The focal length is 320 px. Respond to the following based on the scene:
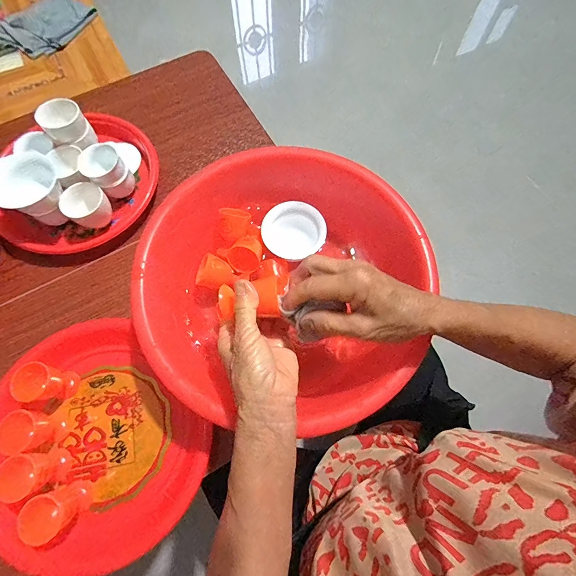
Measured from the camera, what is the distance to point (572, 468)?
22.6 cm

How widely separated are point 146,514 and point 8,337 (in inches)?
13.20

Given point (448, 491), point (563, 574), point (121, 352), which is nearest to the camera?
point (563, 574)

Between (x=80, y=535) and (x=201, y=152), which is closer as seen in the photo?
(x=80, y=535)

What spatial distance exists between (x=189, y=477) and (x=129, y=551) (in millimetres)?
90

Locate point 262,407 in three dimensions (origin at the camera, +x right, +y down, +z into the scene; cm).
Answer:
(-2.1, 9.6, 25.4)

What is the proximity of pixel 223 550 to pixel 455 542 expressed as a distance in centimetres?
16.8

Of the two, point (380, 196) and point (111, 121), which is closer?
point (380, 196)

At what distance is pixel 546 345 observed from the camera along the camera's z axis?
0.918ft

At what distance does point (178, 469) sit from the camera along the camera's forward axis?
1.182ft

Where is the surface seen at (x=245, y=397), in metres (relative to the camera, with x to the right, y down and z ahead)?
(-0.035, 0.088, 0.254)

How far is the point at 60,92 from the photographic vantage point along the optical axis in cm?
60.3

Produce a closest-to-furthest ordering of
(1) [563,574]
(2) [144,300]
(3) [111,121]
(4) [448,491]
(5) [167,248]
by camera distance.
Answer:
(1) [563,574] → (4) [448,491] → (2) [144,300] → (5) [167,248] → (3) [111,121]

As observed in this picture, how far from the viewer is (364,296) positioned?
247 mm

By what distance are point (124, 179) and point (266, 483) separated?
1.399 feet

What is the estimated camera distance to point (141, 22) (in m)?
1.747

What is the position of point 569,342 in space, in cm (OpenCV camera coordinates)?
(24.7, 4.8, 27.7)

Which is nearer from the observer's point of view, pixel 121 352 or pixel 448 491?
pixel 448 491

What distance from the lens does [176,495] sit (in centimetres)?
35.1

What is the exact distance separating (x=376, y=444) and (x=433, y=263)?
262 millimetres

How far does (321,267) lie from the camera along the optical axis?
0.280 m

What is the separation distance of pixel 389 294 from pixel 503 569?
17.5cm

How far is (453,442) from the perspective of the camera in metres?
0.297
